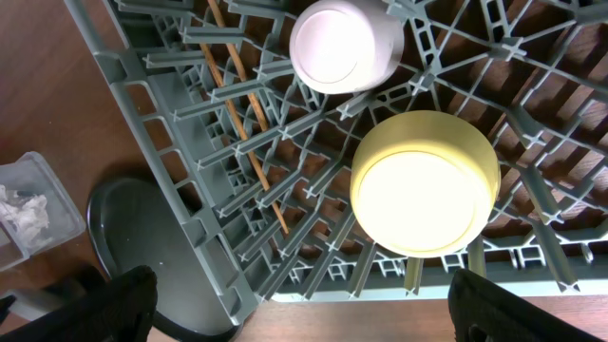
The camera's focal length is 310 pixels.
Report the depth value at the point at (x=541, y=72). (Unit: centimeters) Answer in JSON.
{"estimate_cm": 23.5}

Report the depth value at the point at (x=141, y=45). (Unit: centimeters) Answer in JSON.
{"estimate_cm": 34.0}

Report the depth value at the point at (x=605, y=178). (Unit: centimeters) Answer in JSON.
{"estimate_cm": 24.4}

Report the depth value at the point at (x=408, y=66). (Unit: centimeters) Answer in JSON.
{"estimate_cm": 26.5}

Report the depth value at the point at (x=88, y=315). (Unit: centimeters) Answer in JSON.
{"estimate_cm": 6.6}

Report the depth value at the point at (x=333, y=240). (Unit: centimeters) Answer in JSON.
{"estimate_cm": 35.9}

